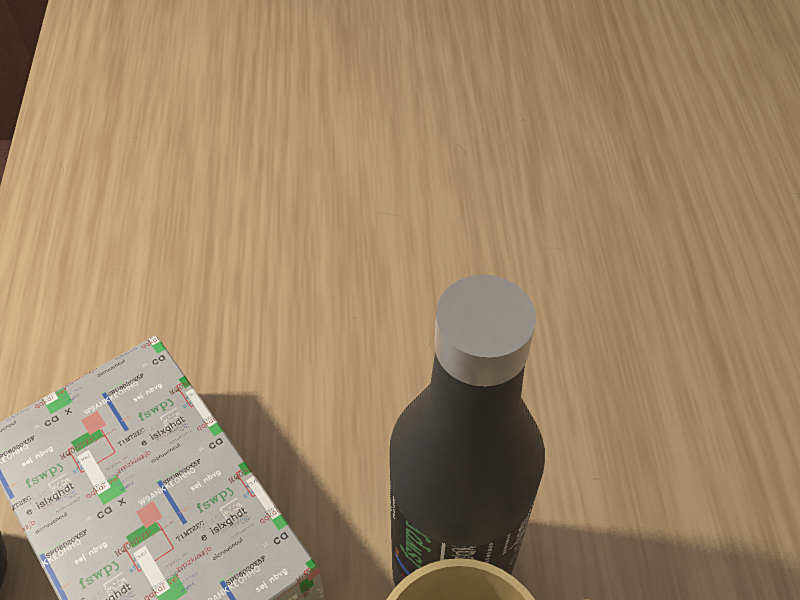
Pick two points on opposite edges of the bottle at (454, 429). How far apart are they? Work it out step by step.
Real size: about 5.5 cm
Endpoints: (392, 431), (538, 428)
Size in the image = sqrt((538 - 392)^2 + (431 - 428)^2) = 146 px
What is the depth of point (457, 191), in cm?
60.6
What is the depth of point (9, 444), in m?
0.427
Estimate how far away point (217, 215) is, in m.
0.593
